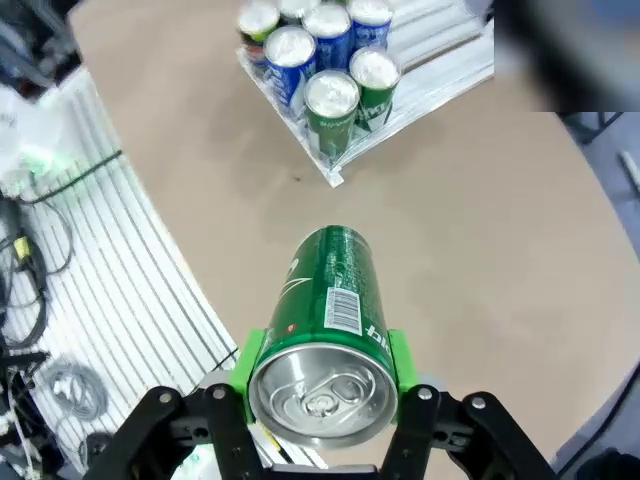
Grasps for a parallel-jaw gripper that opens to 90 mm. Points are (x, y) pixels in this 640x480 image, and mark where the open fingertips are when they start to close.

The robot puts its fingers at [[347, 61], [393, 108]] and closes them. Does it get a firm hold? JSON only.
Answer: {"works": true}

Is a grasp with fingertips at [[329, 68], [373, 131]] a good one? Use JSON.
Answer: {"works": true}

